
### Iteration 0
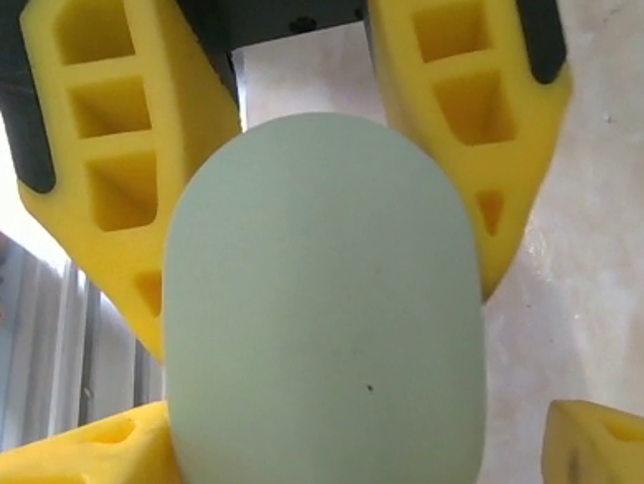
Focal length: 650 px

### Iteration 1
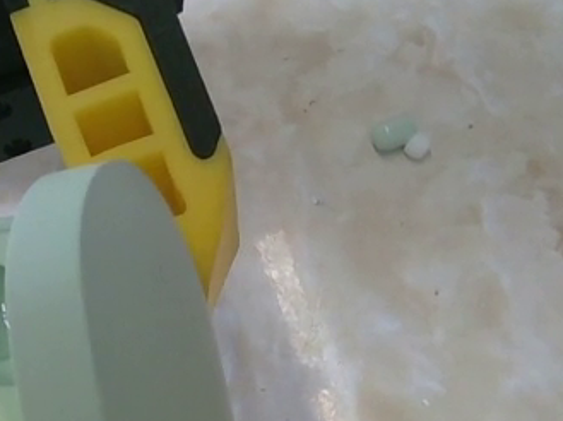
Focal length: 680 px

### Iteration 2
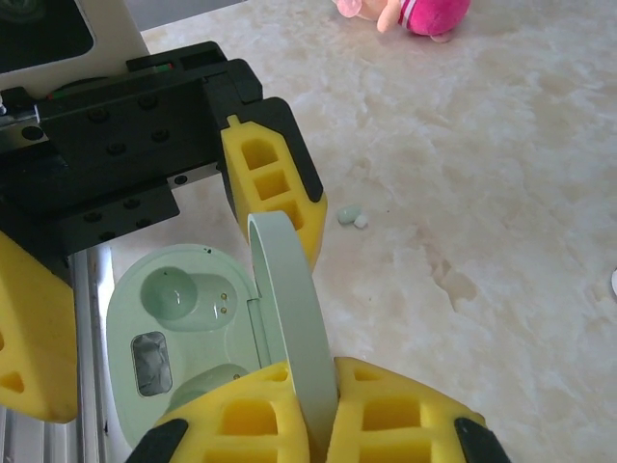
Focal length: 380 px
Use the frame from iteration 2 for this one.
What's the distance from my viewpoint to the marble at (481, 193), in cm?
35.6 centimeters.

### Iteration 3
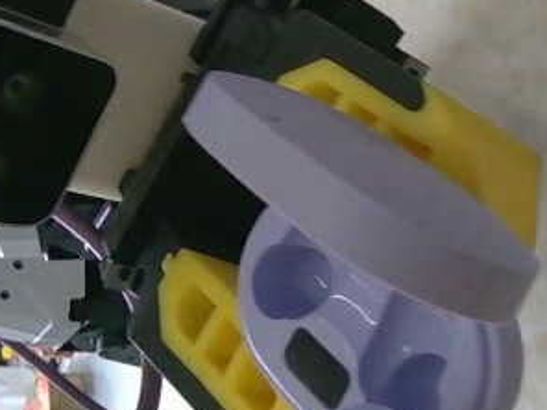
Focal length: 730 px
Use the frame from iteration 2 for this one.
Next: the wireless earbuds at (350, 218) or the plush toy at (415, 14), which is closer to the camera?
The wireless earbuds.
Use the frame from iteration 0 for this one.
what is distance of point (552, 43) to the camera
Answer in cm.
8.8 centimeters.
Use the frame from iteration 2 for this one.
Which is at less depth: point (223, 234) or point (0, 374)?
Point (0, 374).
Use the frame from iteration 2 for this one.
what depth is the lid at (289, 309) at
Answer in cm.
7.2 centimeters.
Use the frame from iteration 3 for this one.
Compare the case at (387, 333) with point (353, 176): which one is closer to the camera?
Point (353, 176).
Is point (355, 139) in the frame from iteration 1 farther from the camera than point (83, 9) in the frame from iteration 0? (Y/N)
Y.
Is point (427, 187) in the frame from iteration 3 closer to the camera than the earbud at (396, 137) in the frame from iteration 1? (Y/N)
Y.
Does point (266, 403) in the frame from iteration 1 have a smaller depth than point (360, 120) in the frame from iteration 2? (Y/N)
Y.
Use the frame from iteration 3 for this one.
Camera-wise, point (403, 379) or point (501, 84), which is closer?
Point (403, 379).
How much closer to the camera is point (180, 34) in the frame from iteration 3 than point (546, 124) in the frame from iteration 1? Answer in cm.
15.2 centimeters.
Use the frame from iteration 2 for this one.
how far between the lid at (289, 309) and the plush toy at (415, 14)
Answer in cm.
48.5 centimeters.
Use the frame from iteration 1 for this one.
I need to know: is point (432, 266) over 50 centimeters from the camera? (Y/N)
N.
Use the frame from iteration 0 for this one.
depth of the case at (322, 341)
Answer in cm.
7.8 centimeters.
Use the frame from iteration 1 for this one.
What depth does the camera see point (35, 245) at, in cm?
6.3 centimeters.
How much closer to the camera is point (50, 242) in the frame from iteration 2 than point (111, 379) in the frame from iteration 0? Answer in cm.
17.7 centimeters.
